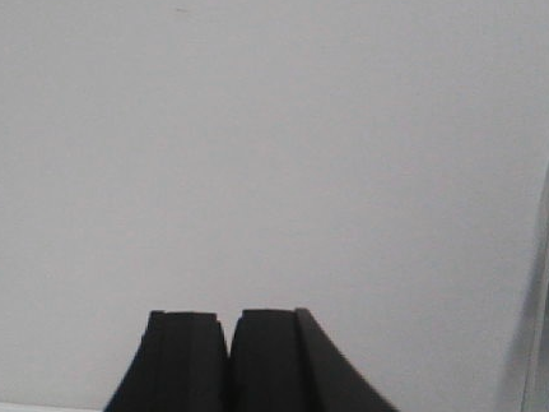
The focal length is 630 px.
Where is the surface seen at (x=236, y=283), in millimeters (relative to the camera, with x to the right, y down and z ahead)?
(-41, 85, 693)

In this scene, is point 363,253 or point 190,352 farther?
point 363,253

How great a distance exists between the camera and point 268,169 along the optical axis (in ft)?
2.202

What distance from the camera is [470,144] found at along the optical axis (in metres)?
0.668

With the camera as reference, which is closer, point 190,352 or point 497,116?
point 190,352

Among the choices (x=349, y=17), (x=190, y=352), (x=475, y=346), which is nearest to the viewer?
(x=190, y=352)

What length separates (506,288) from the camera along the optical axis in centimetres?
69.4

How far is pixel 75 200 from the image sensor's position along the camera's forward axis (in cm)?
67.5

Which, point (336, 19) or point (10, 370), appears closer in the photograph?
point (336, 19)

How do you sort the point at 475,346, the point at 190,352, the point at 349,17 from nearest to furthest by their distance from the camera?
the point at 190,352
the point at 349,17
the point at 475,346

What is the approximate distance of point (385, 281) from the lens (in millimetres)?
693

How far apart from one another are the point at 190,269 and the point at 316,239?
141mm

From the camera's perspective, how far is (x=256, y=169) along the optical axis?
671 millimetres

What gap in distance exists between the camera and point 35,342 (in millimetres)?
704

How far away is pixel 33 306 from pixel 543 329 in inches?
21.48

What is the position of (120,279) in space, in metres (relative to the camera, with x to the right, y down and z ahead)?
(-0.169, 0.082, 0.692)

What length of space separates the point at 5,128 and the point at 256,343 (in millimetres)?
637

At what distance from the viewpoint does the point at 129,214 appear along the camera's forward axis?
2.226 feet

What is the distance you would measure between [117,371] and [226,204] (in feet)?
0.756

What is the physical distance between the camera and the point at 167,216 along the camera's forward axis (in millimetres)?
679

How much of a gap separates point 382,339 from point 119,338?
290 millimetres

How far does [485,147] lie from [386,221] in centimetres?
12.4

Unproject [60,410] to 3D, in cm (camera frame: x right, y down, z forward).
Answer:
(-22.2, 21.2, 65.4)
